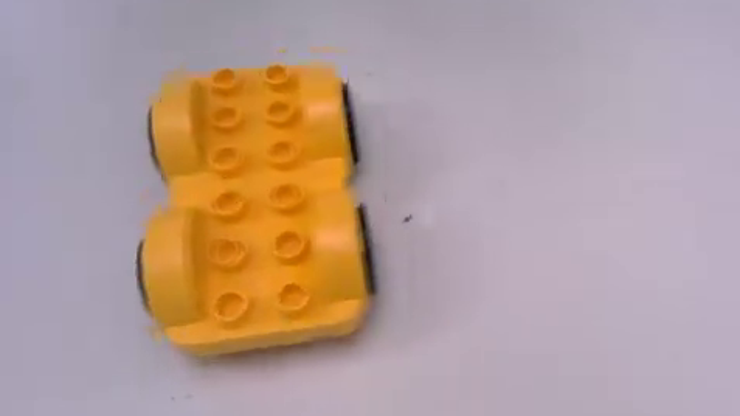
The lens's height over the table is 17.0 centimetres.
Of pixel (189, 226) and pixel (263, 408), pixel (263, 408) is lower.
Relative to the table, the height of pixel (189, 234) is 3.1 centimetres.
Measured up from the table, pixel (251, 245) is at 2.2 centimetres.
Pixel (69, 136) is 0.0 centimetres above the table.
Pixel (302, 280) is 2.2 centimetres above the table.
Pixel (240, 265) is 2.4 centimetres above the table.
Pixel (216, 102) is 2.3 centimetres above the table.
